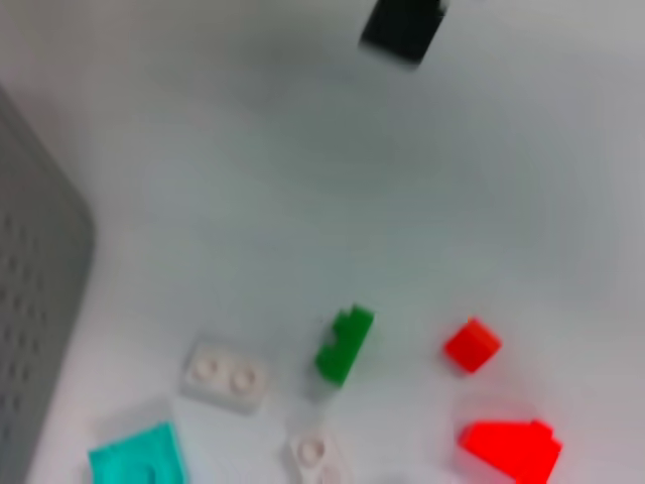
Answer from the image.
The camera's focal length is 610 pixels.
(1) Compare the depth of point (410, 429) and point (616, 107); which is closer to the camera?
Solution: point (410, 429)
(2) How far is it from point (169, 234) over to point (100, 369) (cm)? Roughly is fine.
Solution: 6
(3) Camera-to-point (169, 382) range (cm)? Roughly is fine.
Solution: 25
